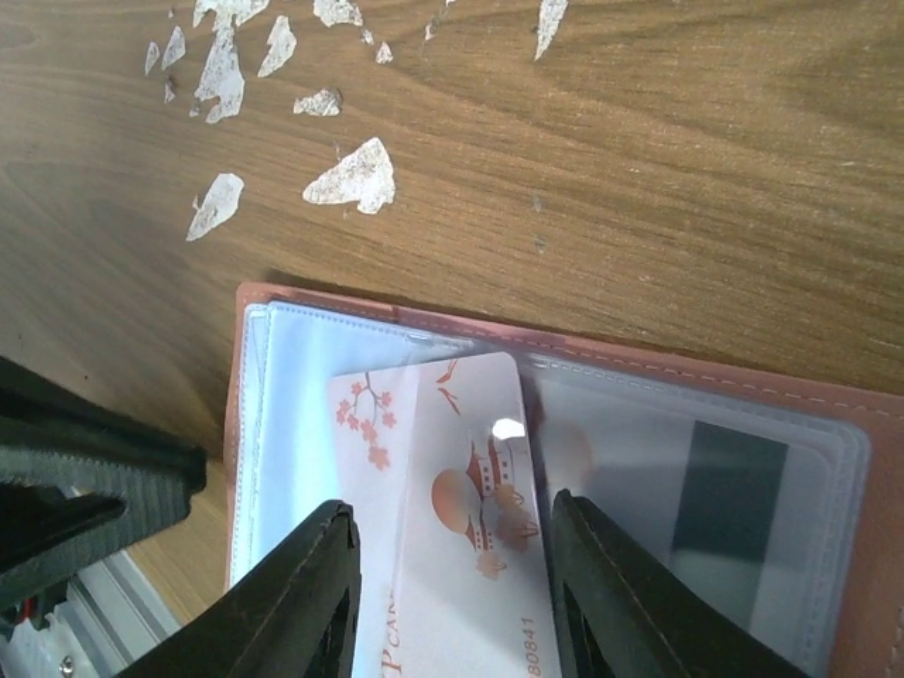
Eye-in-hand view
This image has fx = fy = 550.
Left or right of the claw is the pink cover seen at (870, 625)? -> right
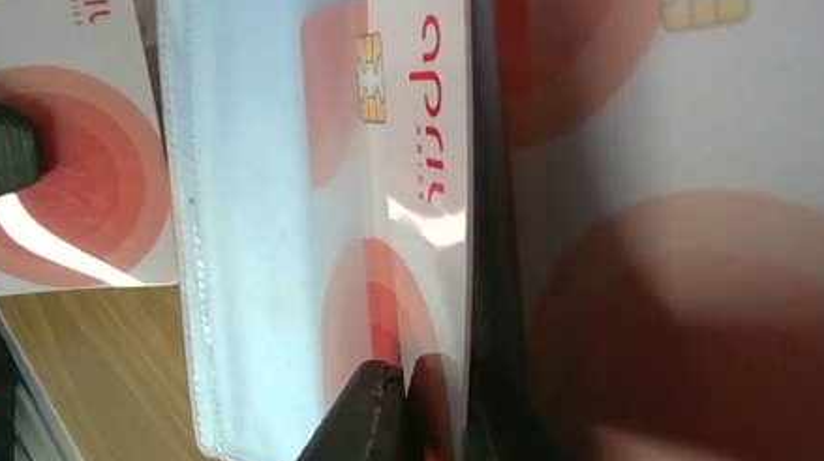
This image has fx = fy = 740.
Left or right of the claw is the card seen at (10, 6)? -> left
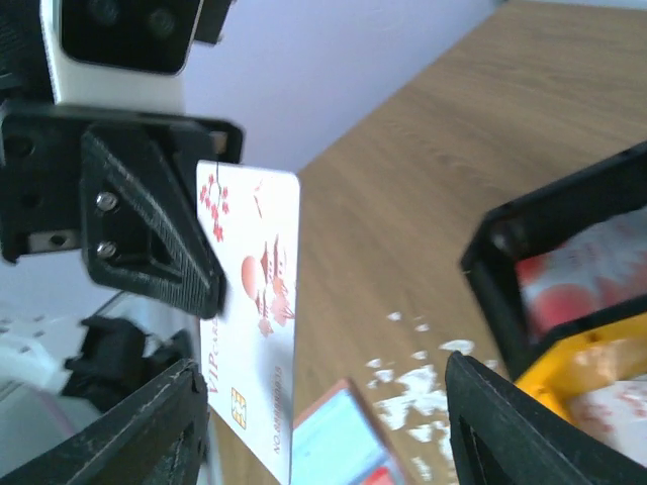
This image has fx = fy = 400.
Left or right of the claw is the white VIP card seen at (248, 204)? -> left
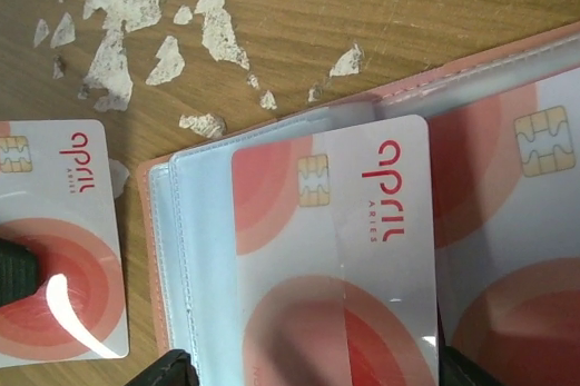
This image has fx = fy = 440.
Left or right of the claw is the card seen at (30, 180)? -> left
